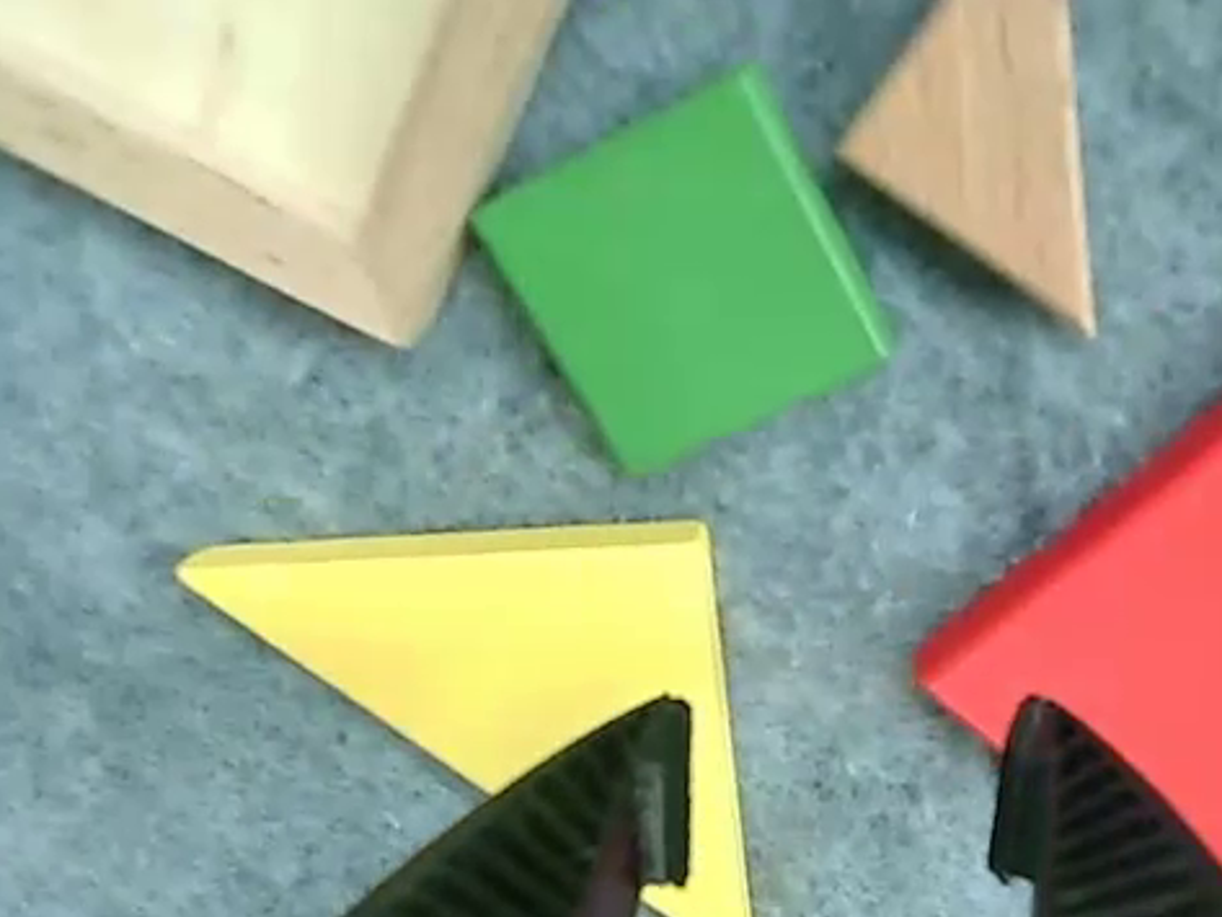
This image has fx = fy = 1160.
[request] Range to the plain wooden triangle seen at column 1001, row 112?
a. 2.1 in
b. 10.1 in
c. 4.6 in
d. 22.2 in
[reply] c.
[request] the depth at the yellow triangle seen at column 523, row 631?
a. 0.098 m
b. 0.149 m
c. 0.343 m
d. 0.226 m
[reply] b.
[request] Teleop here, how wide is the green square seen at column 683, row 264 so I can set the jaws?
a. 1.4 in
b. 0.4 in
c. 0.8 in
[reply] a.
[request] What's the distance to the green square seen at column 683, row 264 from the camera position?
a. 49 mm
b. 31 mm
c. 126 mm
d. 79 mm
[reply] c.
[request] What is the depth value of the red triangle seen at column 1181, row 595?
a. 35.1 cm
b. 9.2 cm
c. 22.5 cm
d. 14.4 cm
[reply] d.
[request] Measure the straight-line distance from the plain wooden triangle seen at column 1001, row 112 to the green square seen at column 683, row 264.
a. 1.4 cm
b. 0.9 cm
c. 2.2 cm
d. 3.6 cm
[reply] d.
